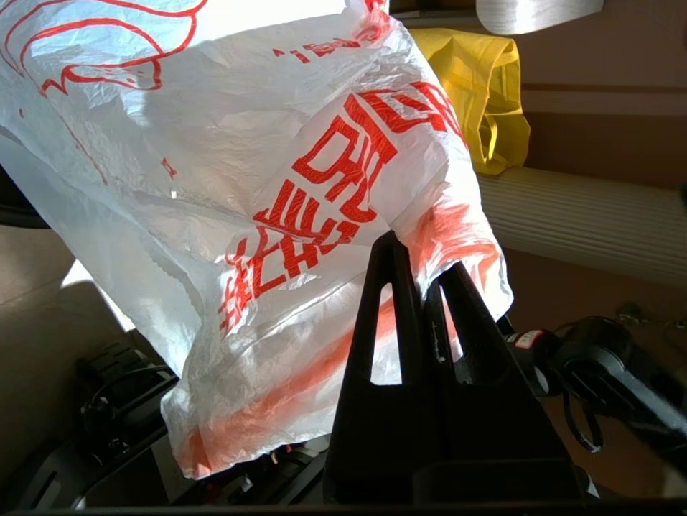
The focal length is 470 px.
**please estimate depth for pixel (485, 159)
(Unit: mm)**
799 mm.

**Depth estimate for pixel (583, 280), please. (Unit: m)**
0.837 m.

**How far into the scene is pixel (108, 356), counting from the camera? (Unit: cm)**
62.9 cm.

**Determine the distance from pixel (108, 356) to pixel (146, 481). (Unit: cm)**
19.7 cm.

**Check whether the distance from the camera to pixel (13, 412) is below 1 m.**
Yes.

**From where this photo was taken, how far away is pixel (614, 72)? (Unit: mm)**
845 mm.

